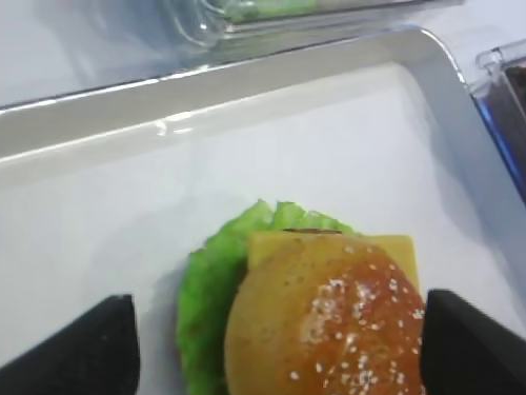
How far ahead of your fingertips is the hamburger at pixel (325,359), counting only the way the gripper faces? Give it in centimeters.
Projected onto the approach axis, the distance from the fingertips to the hamburger at pixel (325,359) comes to 3.6 cm.

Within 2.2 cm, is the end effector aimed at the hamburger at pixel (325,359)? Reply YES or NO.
NO

